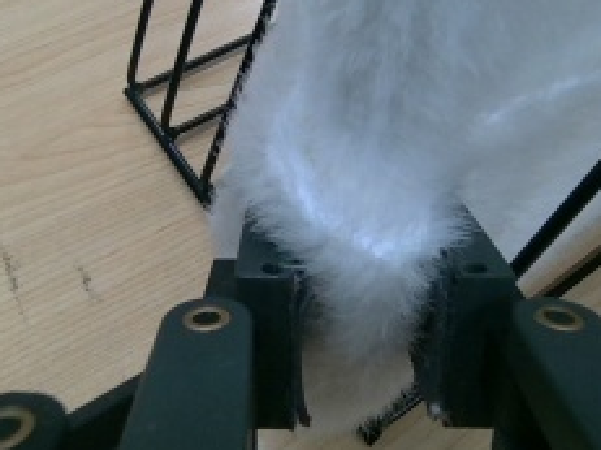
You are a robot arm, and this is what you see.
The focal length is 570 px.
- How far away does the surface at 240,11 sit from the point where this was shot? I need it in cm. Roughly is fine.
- 26 centimetres
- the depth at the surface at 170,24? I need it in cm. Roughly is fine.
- 25 centimetres
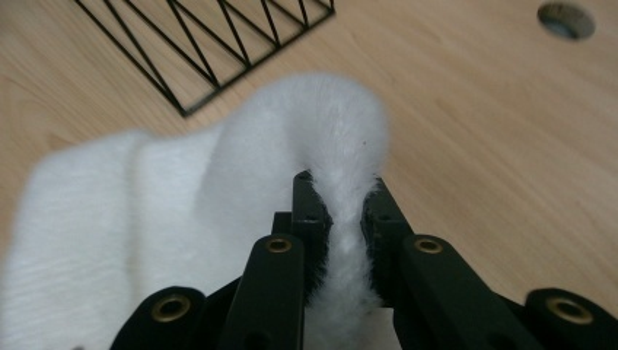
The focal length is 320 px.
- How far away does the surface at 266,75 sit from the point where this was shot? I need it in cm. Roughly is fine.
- 25 centimetres
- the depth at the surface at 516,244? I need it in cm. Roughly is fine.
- 20 centimetres
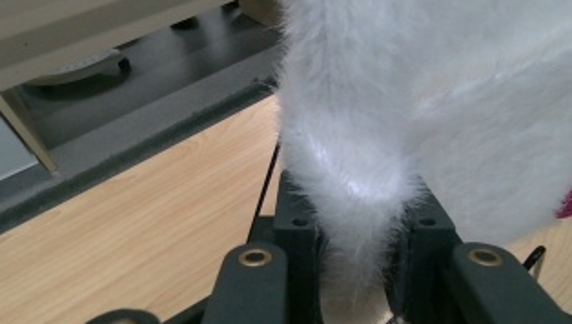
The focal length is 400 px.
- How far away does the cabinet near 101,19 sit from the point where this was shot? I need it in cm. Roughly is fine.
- 127 centimetres
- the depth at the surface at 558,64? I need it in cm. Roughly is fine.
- 11 centimetres
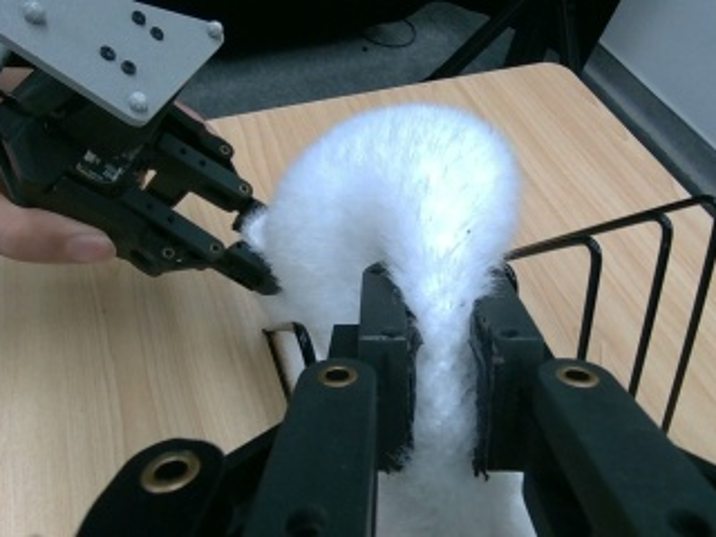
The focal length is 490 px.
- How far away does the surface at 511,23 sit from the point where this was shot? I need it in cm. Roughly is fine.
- 131 centimetres
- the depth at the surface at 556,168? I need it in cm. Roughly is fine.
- 42 centimetres
